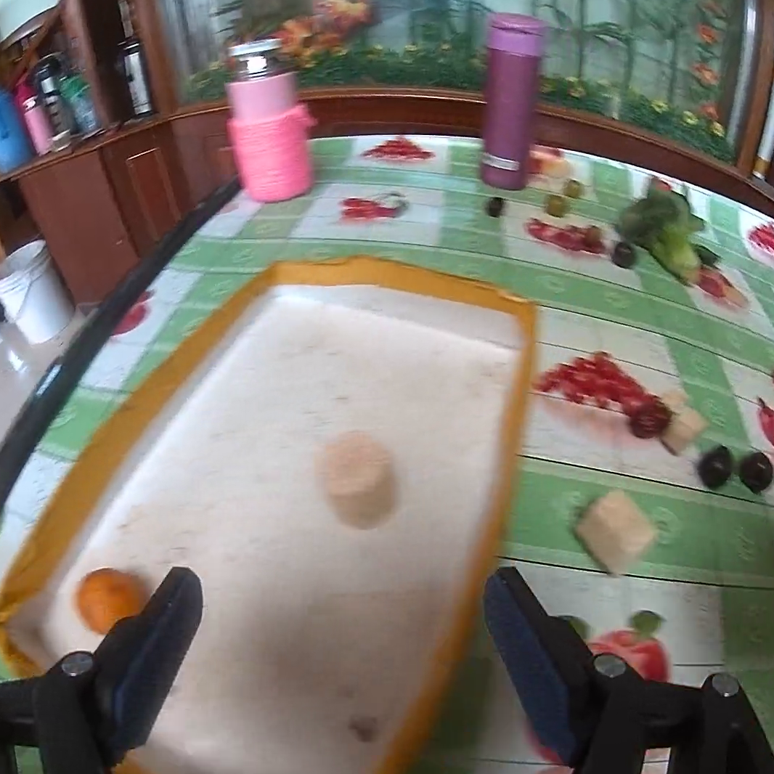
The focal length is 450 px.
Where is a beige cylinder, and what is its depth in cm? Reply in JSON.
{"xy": [357, 481], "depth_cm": 19.1}
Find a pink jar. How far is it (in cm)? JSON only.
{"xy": [269, 128], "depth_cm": 34.9}
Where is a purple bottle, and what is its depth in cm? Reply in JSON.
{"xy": [512, 103], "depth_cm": 33.8}
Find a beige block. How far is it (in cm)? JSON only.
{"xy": [617, 531], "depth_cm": 17.0}
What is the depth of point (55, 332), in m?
1.559
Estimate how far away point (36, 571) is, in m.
0.180
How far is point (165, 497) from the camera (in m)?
0.225
